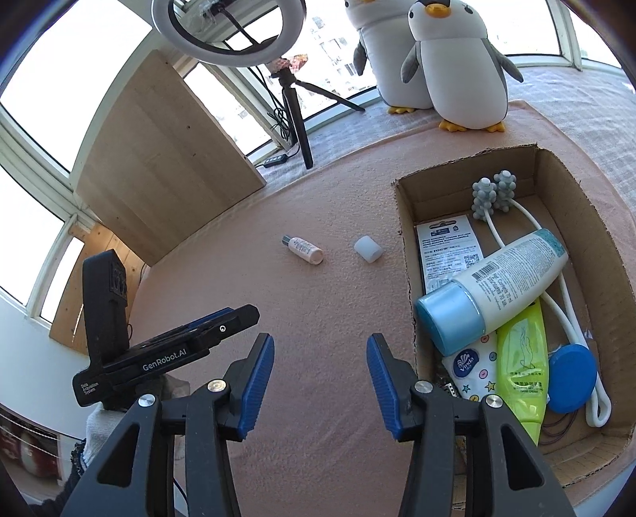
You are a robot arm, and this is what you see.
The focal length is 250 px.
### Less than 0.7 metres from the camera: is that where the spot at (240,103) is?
yes

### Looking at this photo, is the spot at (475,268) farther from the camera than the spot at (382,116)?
no

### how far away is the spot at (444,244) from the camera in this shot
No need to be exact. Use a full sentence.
The spot at (444,244) sits 0.20 metres from the camera.

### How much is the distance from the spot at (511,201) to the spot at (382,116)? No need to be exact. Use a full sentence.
The 3D distance between the spot at (511,201) and the spot at (382,116) comes to 0.33 metres.

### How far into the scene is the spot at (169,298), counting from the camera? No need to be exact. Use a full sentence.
In this image, the depth of the spot at (169,298) is roughly 0.50 metres.

